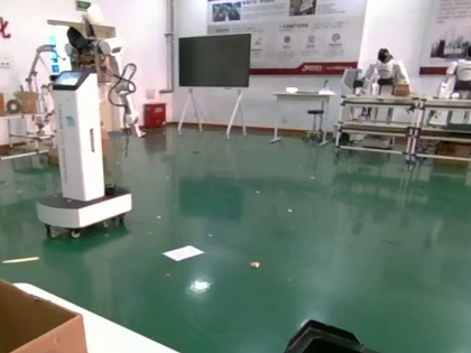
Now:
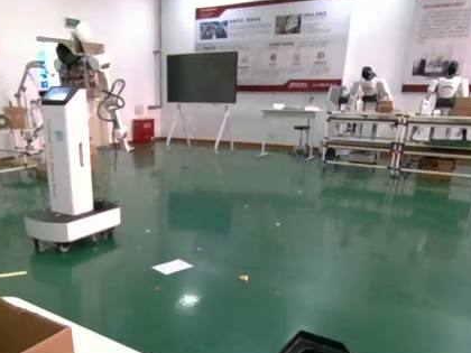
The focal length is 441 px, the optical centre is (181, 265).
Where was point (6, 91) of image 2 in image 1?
[17, 75]
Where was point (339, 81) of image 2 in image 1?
[354, 63]
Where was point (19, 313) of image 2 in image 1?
[32, 300]
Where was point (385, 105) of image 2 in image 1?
[401, 89]
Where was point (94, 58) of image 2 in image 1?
[105, 42]
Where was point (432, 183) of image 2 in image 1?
[448, 168]
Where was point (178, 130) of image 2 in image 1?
[190, 115]
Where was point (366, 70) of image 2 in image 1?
[382, 52]
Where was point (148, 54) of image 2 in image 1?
[160, 37]
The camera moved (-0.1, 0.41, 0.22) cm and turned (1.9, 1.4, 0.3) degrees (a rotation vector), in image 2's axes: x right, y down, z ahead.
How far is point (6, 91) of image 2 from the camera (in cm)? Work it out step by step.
Same point in image 1: (17, 75)
Lens distortion: small
With the camera's turn undone = (17, 75) rotated by (-1.9, -1.4, -0.3) degrees = (6, 91)
Parallax in x = 6 - 6 = 0 px, too small to triangulate
Depth by eye ≈ 649.1 cm
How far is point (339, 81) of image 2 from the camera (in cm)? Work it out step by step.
Same point in image 1: (354, 63)
Lens distortion: small
With the camera's turn undone = (354, 63) rotated by (-1.9, -1.4, -0.3) degrees = (338, 81)
Parallax in x = 338 - 339 = -1 px, too small to triangulate
Depth by eye ≈ 624.2 cm
